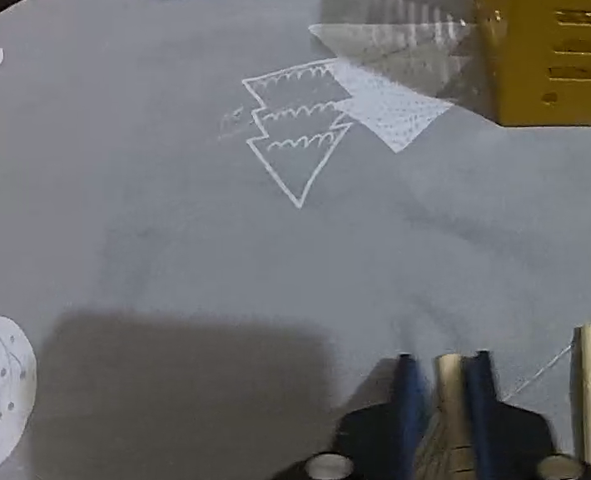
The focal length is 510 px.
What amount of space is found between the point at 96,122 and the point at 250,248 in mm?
103

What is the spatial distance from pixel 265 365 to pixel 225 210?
5.3 cm

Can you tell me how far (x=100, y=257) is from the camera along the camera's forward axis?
0.17m

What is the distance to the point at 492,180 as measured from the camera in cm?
14.5

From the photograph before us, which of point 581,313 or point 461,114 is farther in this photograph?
point 461,114

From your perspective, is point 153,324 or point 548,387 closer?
point 548,387

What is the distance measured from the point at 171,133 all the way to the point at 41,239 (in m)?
0.06

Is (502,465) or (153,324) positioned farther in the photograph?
(153,324)

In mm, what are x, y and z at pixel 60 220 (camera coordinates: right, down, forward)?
(-90, -7, 181)

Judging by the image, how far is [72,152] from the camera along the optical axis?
0.20 m

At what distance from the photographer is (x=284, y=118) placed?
0.18 m

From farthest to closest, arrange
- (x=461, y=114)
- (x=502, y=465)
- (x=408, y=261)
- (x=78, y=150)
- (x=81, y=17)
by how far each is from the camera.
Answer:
(x=81, y=17)
(x=78, y=150)
(x=461, y=114)
(x=408, y=261)
(x=502, y=465)

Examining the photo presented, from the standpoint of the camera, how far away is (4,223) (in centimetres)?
19.0

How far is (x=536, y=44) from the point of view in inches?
5.06

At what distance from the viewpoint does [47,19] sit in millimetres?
279

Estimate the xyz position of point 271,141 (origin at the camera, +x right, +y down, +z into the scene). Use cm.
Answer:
(-0.9, -3.3, 17.3)

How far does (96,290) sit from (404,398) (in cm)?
10.7

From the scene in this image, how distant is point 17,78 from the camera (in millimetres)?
250

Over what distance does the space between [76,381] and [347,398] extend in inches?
3.32

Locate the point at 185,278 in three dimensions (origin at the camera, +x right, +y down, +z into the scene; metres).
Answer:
(-0.034, 0.011, 0.153)

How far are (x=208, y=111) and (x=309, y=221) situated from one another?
0.07m

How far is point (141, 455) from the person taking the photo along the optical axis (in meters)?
0.13

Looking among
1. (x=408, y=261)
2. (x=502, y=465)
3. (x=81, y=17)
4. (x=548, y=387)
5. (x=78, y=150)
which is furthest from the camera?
(x=81, y=17)
